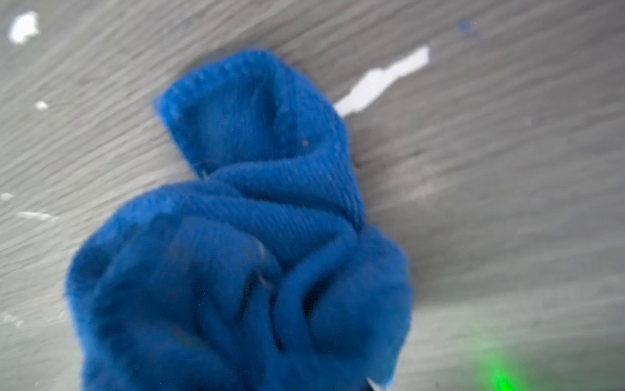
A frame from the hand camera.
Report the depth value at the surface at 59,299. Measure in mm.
119 millimeters

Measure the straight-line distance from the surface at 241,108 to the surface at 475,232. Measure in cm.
8.1 centimeters

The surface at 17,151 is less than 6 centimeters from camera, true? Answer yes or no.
No

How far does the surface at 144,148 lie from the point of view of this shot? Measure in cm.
8.4 centimeters

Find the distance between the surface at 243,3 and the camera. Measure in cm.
6.7 centimeters

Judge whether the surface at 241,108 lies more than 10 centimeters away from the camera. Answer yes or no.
No

